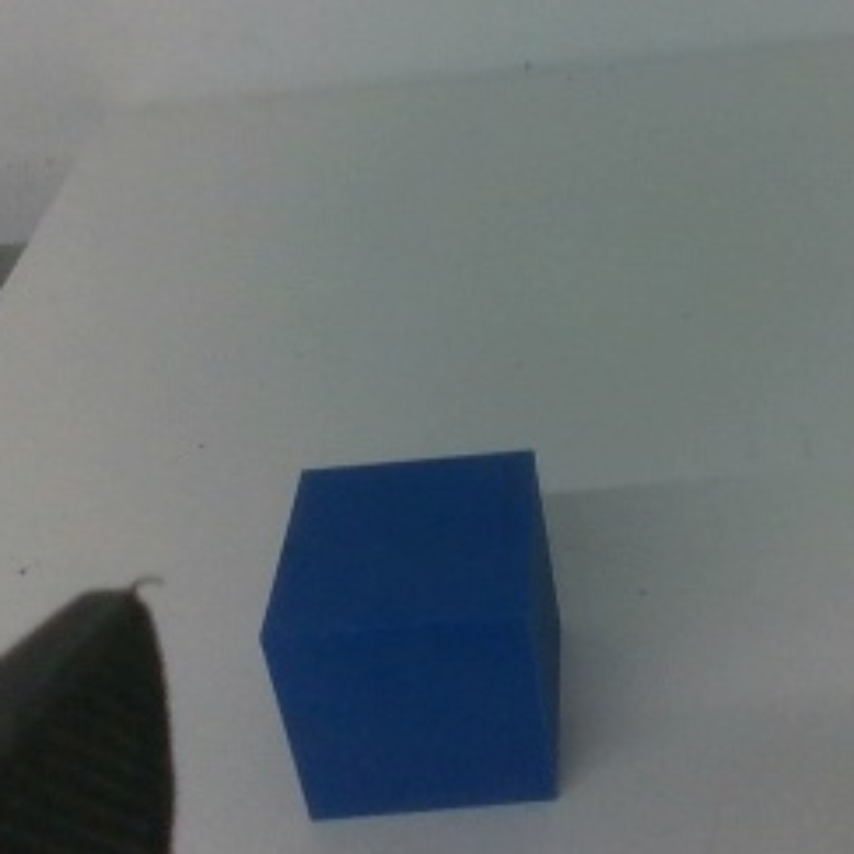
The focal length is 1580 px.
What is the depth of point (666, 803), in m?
0.313
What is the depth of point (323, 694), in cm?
29.4
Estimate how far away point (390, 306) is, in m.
0.485
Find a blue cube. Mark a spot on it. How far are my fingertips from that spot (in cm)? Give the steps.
Where the fingertips would meet: at (646, 697), depth ~ 11.9 cm
Blue cube: at (411, 596), depth ~ 29.2 cm
Ahead = object depth - fingertip depth = 29.2 - 11.9 = 17.3 cm
Right of the fingertips ~ -3.8 cm
Down from the fingertips ~ 2.6 cm
Straight-line distance = sqrt(ahead**2 + right**2 + down**2) = sqrt(17.3**2 + (-3.8)**2 + 2.6**2) = 17.9 cm
